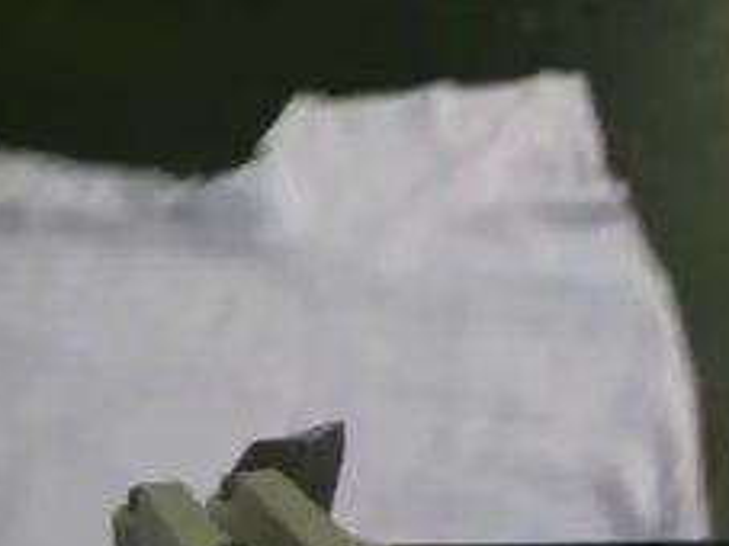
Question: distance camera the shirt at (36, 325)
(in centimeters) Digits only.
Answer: 44.6

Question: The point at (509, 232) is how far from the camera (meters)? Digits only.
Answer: 0.448

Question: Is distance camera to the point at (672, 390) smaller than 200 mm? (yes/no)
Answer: No

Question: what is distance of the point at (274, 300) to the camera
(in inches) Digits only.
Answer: 17.3

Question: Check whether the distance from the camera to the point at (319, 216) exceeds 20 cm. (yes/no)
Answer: Yes

